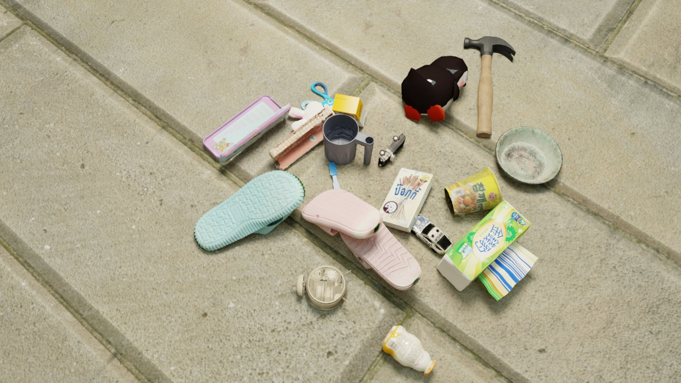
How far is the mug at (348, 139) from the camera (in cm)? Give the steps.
Edge pixels: (323, 139), (373, 139)
Physical size across the line of sight: about 11.9 cm
Size in the image = 373 - 323 = 50 px
Focal length: about 490 px
Depth = focal length * physical size / size in the image = 490 * 11.9 / 50 = 116.6 cm
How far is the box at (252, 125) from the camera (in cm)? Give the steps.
Edge pixels: (215, 159), (289, 104)
Physical size across the line of sight: about 22.6 cm
Size in the image = sqrt((289 - 215)^2 + (159 - 104)^2) = 92 px
Depth = focal length * physical size / size in the image = 490 * 22.6 / 92 = 120.4 cm
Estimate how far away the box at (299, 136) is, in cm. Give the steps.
Edge pixels: (273, 159), (334, 112)
Physical size across the line of sight: about 18.5 cm
Size in the image = sqrt((334 - 273)^2 + (159 - 112)^2) = 77 px
Depth = focal length * physical size / size in the image = 490 * 18.5 / 77 = 117.7 cm
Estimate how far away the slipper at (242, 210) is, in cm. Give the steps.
Edge pixels: (201, 247), (298, 178)
Physical size across the line of sight: about 26.8 cm
Size in the image = sqrt((298 - 201)^2 + (247 - 178)^2) = 119 px
Depth = focal length * physical size / size in the image = 490 * 26.8 / 119 = 110.4 cm
